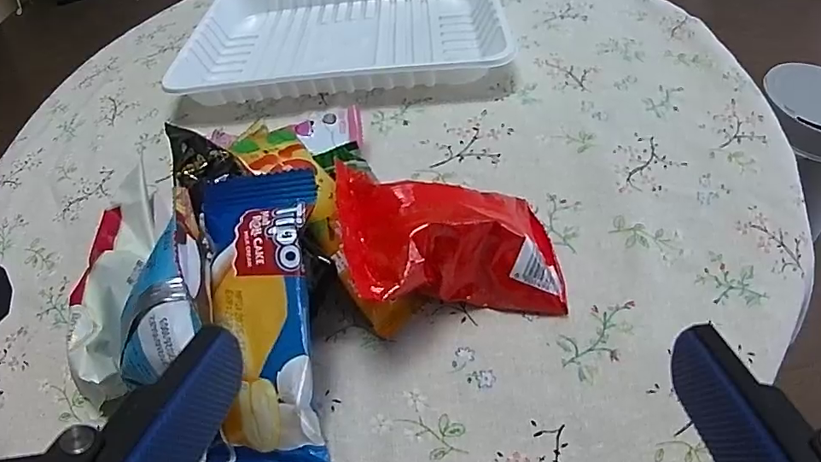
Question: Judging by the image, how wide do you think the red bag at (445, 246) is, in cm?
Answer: About 5.4 cm, judging by the image.

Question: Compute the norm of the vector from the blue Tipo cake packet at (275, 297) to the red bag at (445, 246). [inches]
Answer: Best guess: 2.9 in.

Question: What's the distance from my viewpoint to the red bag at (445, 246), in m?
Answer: 0.220 m.

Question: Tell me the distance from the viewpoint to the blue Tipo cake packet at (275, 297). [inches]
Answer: Its depth is about 7.6 in.

